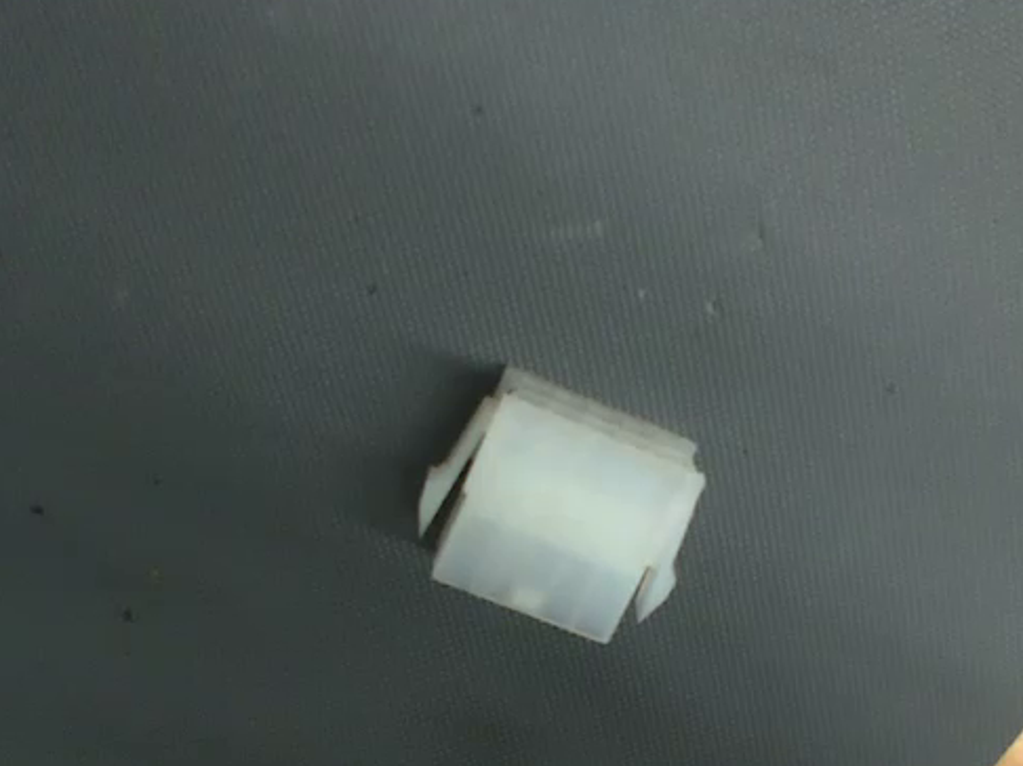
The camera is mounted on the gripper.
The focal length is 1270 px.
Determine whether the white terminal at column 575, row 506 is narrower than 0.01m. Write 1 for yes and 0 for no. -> 0
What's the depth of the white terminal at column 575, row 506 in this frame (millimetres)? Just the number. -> 143
